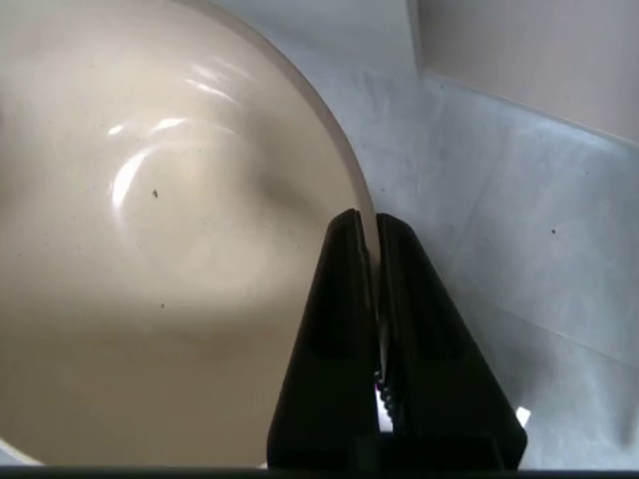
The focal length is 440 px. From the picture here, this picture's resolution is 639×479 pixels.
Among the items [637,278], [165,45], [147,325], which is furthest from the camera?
[637,278]

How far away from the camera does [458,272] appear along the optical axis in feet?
2.085

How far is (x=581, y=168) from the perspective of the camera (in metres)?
0.580

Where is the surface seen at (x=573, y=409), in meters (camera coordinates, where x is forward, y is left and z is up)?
(0.601, -0.359, -0.240)

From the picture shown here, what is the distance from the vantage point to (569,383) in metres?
0.601

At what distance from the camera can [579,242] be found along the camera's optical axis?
1.924 ft

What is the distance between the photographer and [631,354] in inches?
22.69

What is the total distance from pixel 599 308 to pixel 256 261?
1.895 ft

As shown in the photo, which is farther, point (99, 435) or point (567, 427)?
point (567, 427)

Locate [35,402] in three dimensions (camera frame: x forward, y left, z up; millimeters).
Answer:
(159, 101, -58)

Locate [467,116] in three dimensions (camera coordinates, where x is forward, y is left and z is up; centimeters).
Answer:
(61.8, -21.3, 17.6)

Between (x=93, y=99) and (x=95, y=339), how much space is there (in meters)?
0.096

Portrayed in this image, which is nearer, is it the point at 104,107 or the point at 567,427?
the point at 104,107

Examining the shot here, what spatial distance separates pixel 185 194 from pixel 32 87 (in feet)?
0.211

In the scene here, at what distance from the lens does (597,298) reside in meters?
0.584

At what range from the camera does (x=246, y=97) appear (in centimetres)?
15.7

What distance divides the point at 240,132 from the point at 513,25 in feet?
1.451

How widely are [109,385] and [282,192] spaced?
0.332 feet

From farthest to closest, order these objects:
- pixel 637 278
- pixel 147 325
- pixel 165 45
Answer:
pixel 637 278, pixel 147 325, pixel 165 45

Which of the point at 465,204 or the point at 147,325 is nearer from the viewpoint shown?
the point at 147,325

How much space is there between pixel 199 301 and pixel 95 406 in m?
0.055

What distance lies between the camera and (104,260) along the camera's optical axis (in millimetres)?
192

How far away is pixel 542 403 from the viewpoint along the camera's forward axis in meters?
0.613
